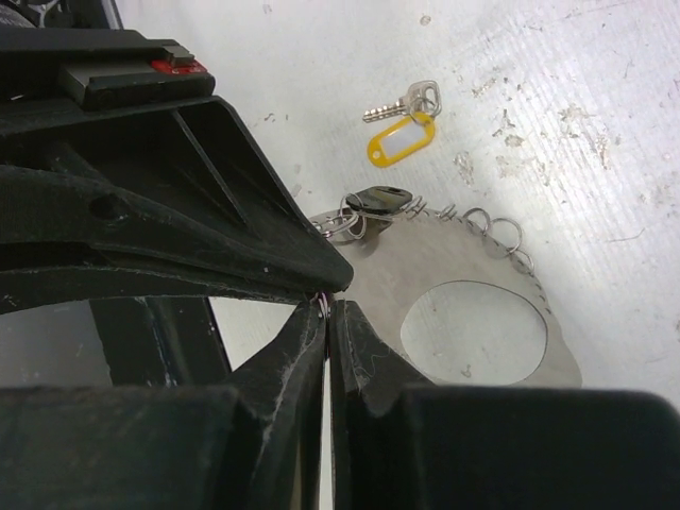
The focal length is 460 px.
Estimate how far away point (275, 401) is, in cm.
6.8
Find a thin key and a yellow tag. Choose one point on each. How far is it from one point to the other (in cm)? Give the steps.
Thin key: at (412, 101), depth ≈ 30.3 cm
Yellow tag: at (406, 137), depth ≈ 30.6 cm
Gap in the image plane ≈ 2.3 cm
Depth gap = 30.6 − 30.3 = 0.3 cm
Total distance = √(gap in the image plane² + depth gap²) = √(2.3² + 0.3²) = 2.3 cm
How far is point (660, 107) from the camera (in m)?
0.247
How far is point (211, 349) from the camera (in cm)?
38.1
